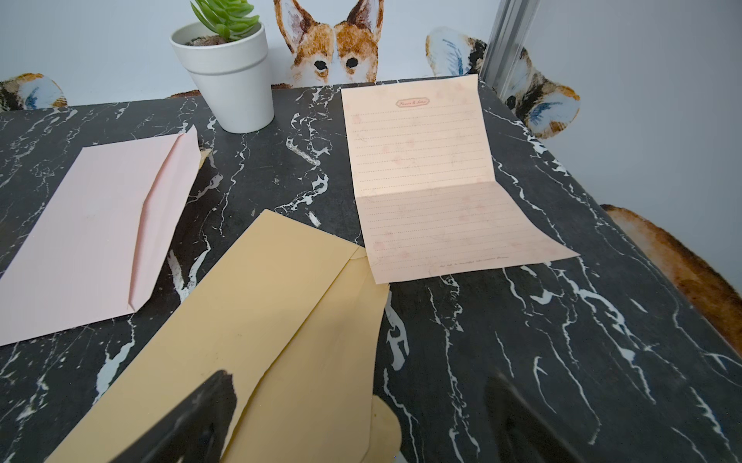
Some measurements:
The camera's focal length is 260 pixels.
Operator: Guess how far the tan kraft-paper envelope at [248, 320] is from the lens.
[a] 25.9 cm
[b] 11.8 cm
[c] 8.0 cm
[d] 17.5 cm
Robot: d
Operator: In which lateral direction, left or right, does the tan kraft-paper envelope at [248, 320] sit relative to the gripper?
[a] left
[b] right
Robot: a
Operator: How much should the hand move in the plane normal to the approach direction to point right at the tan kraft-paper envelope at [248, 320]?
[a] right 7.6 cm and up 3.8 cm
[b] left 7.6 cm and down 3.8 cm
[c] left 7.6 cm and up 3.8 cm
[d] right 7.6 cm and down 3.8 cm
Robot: b
